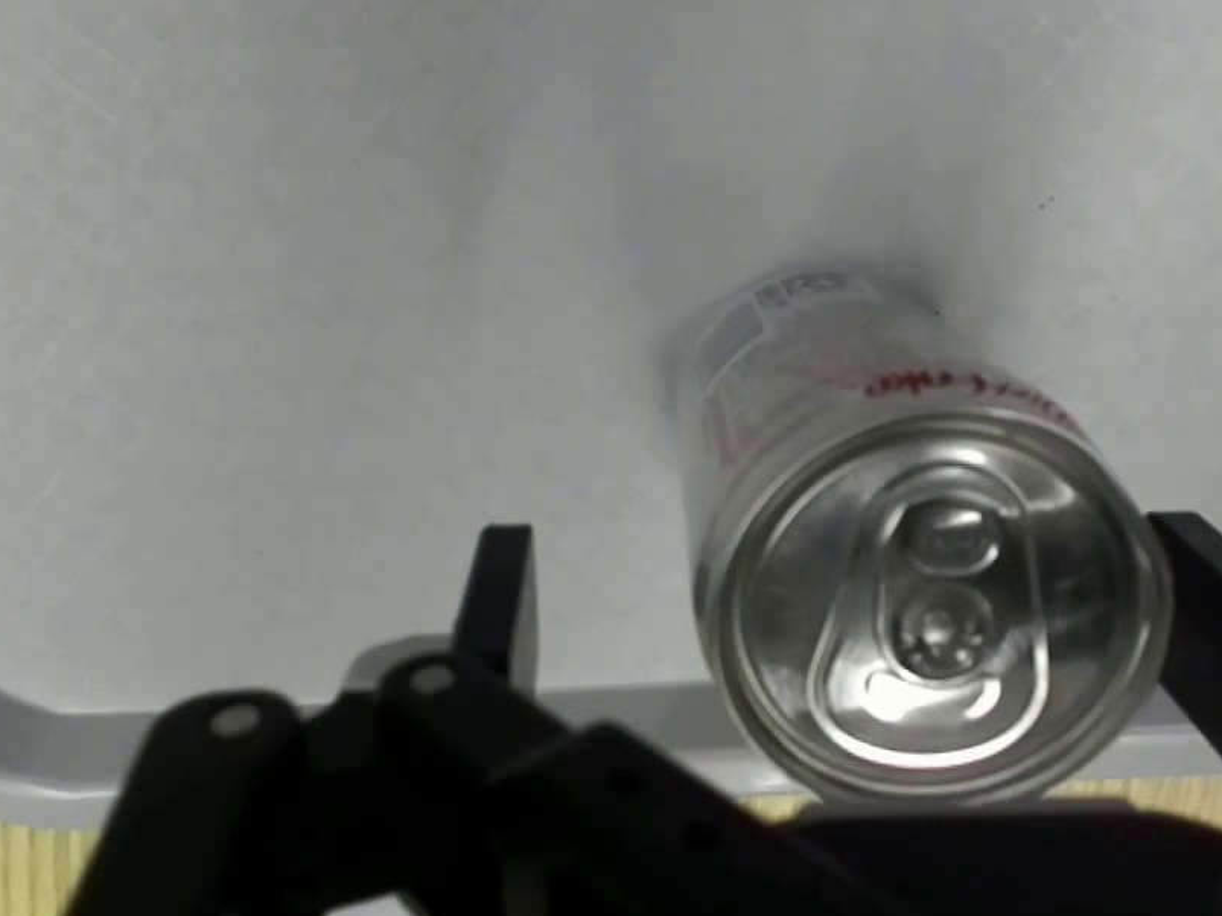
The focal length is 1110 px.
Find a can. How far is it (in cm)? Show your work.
Location: (930, 577)
Edge pixels: (693, 555), (1140, 513)
Apparent span = sqrt((1140 - 693)^2 + (555 - 513)^2) = 449 px
Physical span ≈ 5.2 cm
Depth = focal length * physical span / apparent span = 1110 * 5.2 / 449 = 12.9 cm
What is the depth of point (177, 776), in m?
0.10
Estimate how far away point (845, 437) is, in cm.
12.6
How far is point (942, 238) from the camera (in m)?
0.22
